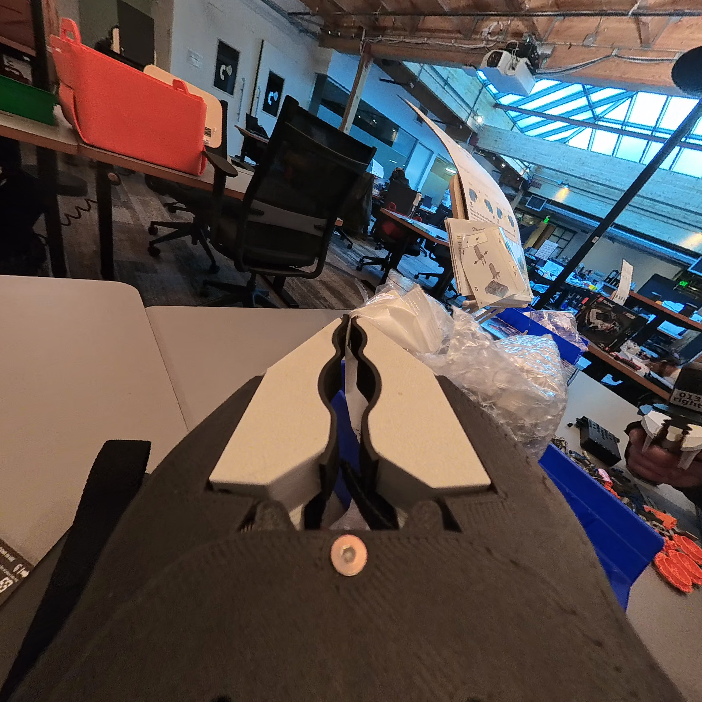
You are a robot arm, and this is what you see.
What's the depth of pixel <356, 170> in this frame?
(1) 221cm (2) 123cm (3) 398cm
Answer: 2
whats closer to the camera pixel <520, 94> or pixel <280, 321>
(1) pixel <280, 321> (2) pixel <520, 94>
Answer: 1
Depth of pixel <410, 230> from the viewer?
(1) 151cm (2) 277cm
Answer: 2
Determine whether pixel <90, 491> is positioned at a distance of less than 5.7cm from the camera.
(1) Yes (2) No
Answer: 2
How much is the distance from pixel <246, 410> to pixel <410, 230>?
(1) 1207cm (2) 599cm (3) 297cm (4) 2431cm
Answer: 3
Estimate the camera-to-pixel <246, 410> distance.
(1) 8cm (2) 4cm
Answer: 1
